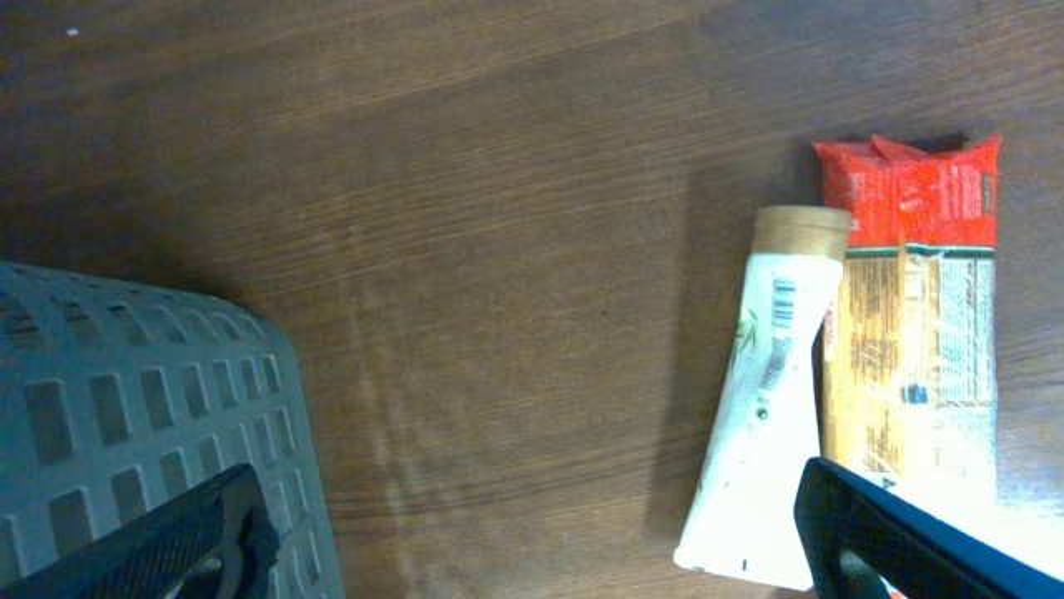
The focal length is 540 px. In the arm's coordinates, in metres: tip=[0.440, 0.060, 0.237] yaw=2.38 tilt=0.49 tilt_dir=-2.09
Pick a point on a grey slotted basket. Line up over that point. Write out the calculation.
Grey slotted basket: pixel (153, 388)
Where the gripper would land: (582, 364)
Offset right in the image ≈ -0.168 m
Offset up in the image ≈ 0.000 m
Image right, in the arm's axes = (cos(yaw), sin(yaw)) = (cos(2.38), sin(2.38)) = (-0.724, 0.690)
Image up, in the arm's axes = (-sin(yaw), cos(yaw)) = (-0.690, -0.724)
Move = offset right * image right + offset up * image up = -0.168 * (-0.724, 0.690) + 0.000 * (-0.690, -0.724) = (0.122, -0.116) m
New position = tip + move = (0.440, 0.060) + (0.122, -0.116) = (0.562, -0.056) m
Distance to move = sqrt(0.122^2 + (-0.116)^2) = 0.168 m
Lined up already (within 0.02 m)? 0.168 >= 0.02, so no
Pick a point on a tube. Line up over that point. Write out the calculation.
Tube: pixel (740, 543)
Where the gripper would land: (582, 364)
Offset right in the image ≈ 0.092 m
Offset up in the image ≈ -0.098 m
Image right, in the arm's axes = (cos(yaw), sin(yaw)) = (cos(2.38), sin(2.38)) = (-0.724, 0.690)
Image up, in the arm's axes = (-sin(yaw), cos(yaw)) = (-0.690, -0.724)
Move = offset right * image right + offset up * image up = 0.092 * (-0.724, 0.690) + (-0.098) * (-0.690, -0.724) = (0.001, 0.134) m
New position = tip + move = (0.440, 0.060) + (0.001, 0.134) = (0.441, 0.194) m
Distance to move = sqrt(0.001^2 + 0.134^2) = 0.134 m
Lined up already (within 0.02 m)? 0.134 >= 0.02, so no
